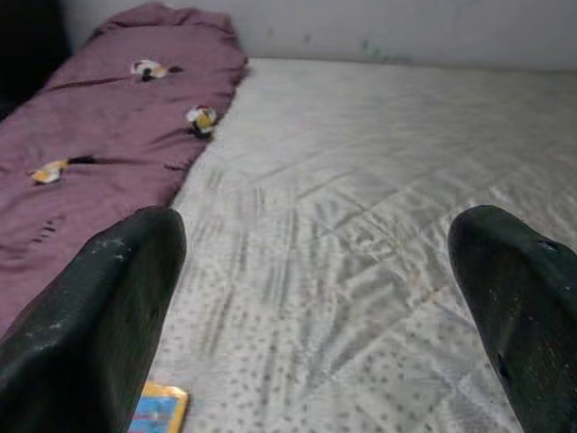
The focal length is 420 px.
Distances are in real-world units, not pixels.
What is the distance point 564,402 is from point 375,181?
28.94 inches

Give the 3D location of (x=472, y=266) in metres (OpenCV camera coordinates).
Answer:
(0.040, 0.011, 0.091)

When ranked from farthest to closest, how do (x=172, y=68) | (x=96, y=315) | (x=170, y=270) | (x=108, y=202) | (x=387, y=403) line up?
(x=172, y=68) > (x=108, y=202) > (x=387, y=403) > (x=170, y=270) > (x=96, y=315)

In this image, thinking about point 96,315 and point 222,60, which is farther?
point 222,60

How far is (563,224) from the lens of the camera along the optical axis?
695mm

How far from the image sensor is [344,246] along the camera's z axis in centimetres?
64.3

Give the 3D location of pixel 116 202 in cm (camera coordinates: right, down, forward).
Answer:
(-27.1, -2.2, 66.7)

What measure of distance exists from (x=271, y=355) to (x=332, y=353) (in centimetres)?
7.0

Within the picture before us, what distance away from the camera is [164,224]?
91 mm

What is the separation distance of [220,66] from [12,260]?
0.738 meters

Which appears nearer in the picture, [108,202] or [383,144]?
[108,202]

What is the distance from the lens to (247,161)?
32.74 inches

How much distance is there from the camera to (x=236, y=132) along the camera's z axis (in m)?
0.924

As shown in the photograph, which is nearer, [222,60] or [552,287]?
[552,287]

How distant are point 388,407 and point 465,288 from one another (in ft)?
1.315

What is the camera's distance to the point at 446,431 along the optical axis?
428mm

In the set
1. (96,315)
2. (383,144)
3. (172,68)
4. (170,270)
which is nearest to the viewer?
(96,315)

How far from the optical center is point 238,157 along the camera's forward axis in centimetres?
84.2

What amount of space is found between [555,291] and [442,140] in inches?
36.05

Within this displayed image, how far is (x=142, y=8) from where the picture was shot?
1.228 meters

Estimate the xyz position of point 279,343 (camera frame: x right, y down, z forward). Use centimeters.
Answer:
(-1.1, 15.1, 50.7)

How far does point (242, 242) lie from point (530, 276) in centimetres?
58.6

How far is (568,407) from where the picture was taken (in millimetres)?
63
